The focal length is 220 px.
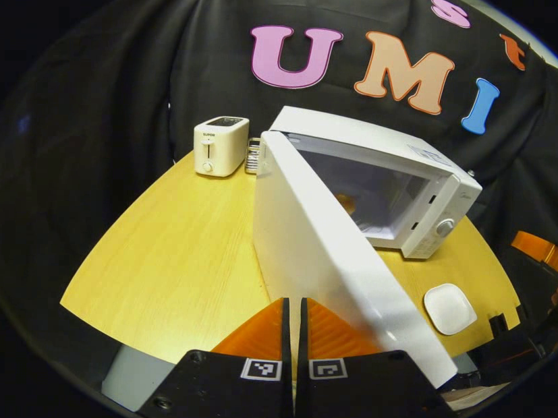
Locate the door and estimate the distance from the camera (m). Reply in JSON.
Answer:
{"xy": [337, 267], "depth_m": 0.115}

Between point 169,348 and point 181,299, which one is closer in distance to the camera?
point 169,348

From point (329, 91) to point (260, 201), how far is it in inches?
22.16

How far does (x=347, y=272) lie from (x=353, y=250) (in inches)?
0.72

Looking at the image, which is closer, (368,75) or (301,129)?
(301,129)

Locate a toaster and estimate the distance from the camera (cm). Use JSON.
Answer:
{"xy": [220, 145], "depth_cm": 53.7}

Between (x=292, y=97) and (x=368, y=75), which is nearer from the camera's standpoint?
(x=368, y=75)

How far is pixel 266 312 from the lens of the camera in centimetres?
11.8

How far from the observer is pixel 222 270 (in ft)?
1.125

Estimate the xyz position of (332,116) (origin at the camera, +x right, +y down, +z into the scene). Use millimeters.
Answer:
(117, -234, 430)

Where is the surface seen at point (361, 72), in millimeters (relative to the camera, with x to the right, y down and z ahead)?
(255, -502, 525)

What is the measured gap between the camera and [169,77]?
0.581 meters

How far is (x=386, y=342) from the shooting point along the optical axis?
0.076 meters

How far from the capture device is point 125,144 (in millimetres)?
547

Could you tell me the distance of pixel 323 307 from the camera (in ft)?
0.391

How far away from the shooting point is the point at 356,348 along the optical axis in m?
0.077

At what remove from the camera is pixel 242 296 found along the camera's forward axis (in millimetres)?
306

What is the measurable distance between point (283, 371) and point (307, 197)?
0.132 meters

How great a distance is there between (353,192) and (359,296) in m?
0.453
